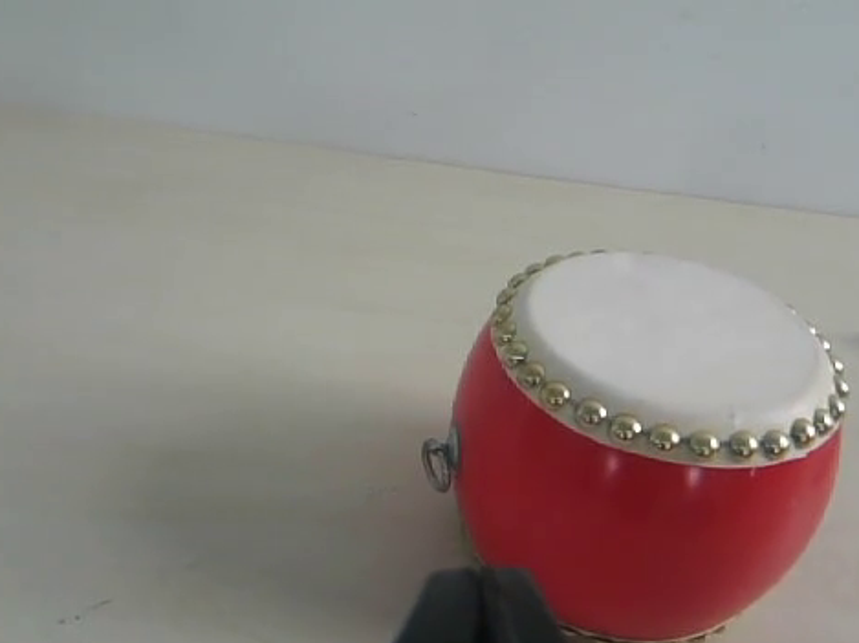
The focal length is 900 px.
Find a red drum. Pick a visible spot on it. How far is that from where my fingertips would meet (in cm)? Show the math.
Where the fingertips would meet: at (481, 635), depth ~ 12.0 cm
Red drum: at (638, 455), depth ~ 26.9 cm
Forward = object depth - fingertip depth = 26.9 - 12.0 = 14.9 cm
Right of the fingertips ~ 4.9 cm
Down from the fingertips ~ -1.4 cm
Distance = sqrt(forward**2 + right**2 + down**2) = sqrt(14.9**2 + 4.9**2 + (-1.4)**2) = 15.7 cm
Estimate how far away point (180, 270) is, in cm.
49.5
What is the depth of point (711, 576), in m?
0.290
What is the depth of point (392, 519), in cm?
36.6
